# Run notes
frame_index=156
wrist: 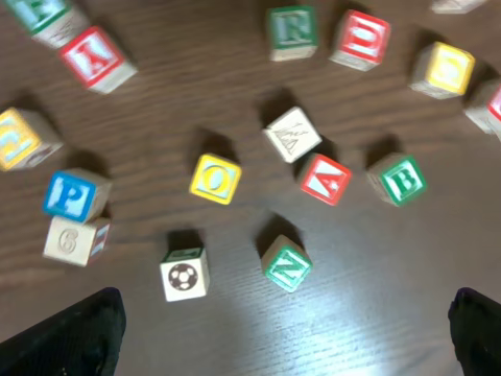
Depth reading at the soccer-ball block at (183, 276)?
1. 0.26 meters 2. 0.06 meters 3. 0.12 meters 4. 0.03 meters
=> 1. 0.26 meters
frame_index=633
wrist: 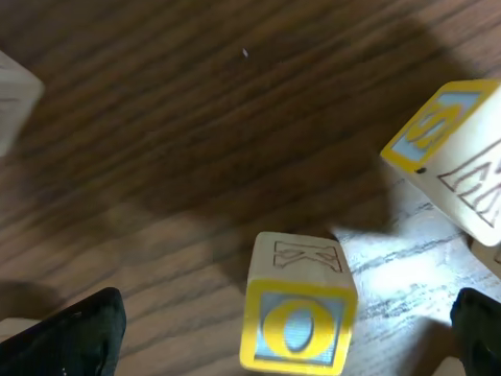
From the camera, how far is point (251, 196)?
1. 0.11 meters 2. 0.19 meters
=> 1. 0.11 meters
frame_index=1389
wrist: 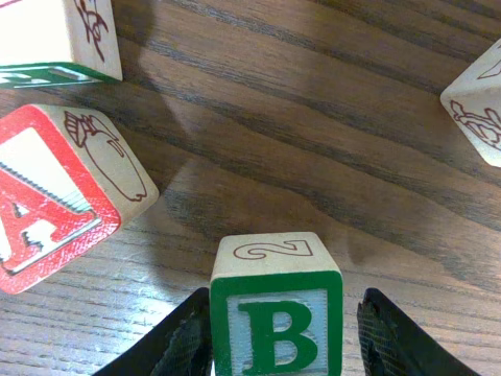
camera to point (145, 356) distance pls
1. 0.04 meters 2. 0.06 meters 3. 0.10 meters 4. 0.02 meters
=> 2. 0.06 meters
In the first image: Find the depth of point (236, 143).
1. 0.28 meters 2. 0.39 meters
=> 1. 0.28 meters
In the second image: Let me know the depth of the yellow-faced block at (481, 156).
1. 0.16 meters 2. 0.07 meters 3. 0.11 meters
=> 2. 0.07 meters
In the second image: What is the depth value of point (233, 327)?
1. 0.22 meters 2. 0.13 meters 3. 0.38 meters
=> 2. 0.13 meters
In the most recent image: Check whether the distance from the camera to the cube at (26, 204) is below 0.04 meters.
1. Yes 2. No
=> 2. No
